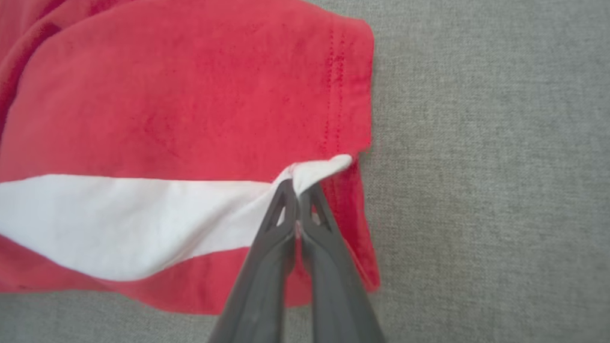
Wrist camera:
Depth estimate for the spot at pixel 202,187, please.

121 mm.

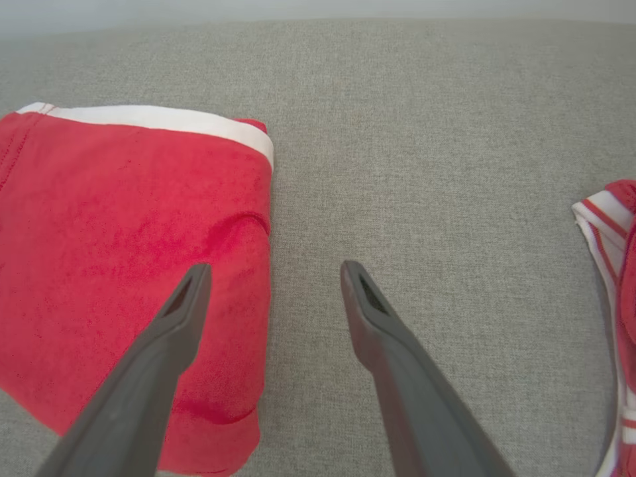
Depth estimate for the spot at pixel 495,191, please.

209 mm.

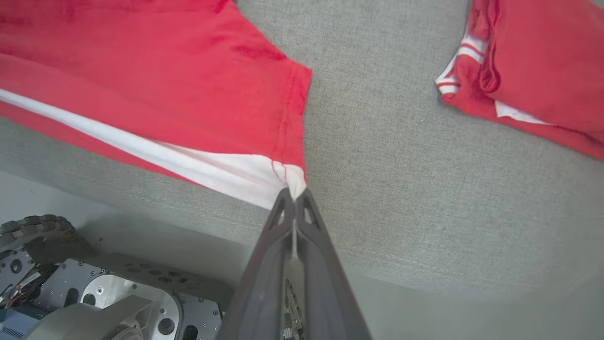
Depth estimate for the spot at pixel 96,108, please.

186 mm.

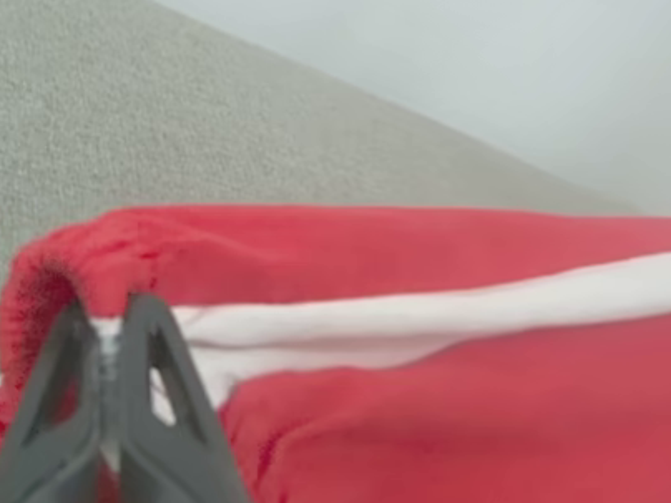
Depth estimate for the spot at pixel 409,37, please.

606 mm.

